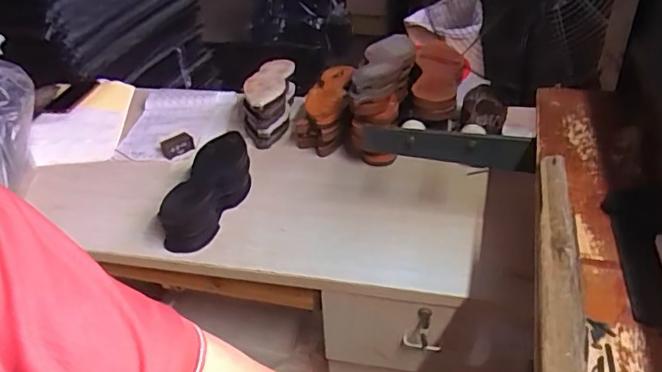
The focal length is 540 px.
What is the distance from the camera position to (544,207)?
2.191ft

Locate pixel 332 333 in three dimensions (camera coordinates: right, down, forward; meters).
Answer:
(0.003, 0.266, 0.976)

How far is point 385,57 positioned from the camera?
1237mm

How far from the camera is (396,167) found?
1193 mm

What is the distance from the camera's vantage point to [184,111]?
1451 mm

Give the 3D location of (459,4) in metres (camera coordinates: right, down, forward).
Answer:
(0.493, -0.698, 2.085)

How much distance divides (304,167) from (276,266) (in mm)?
355

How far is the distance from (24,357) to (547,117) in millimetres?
860

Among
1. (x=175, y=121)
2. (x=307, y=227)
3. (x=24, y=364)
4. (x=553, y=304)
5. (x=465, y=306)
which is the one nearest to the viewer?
(x=24, y=364)

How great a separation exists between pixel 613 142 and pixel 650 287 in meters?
0.258

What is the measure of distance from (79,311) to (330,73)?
1.135 m

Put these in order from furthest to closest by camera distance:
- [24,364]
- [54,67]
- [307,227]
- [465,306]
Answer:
[54,67]
[307,227]
[465,306]
[24,364]

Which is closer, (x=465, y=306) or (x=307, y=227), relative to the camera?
(x=465, y=306)

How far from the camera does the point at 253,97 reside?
123.9 cm

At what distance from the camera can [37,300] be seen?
269 mm

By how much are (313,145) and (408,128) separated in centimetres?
37.5

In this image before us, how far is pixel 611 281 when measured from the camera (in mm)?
594

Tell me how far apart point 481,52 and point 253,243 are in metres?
1.601

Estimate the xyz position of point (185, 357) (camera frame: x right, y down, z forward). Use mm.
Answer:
(-91, 107, 339)

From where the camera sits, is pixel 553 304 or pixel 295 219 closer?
pixel 553 304

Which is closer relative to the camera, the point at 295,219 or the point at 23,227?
the point at 23,227

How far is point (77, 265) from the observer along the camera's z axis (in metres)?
0.299

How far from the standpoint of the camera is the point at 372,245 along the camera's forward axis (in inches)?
38.65
